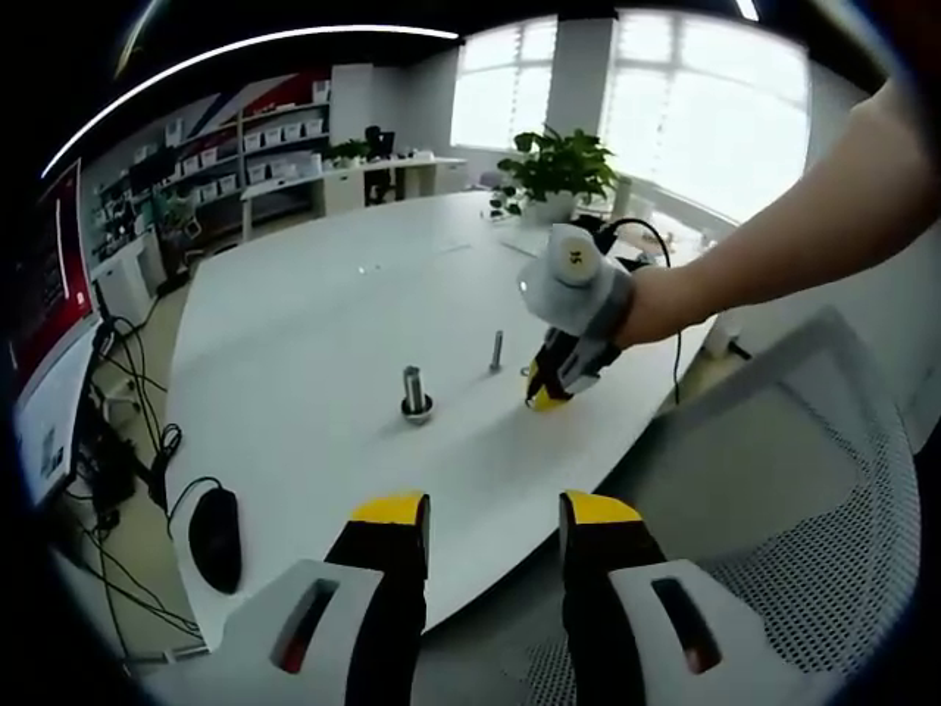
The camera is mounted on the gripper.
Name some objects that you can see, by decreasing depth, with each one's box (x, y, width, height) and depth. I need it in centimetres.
1. white storage box: [303, 119, 20, 18], 336.8 cm
2. black office chair: [365, 125, 29, 81], 330.8 cm
3. white storage box: [284, 124, 17, 17], 319.5 cm
4. white desk: [241, 157, 225, 86], 302.9 cm
5. green potted plant: [326, 138, 43, 30], 255.4 cm
6. green potted plant: [490, 126, 128, 98], 88.0 cm
7. white desk: [168, 193, 507, 456], 38.5 cm

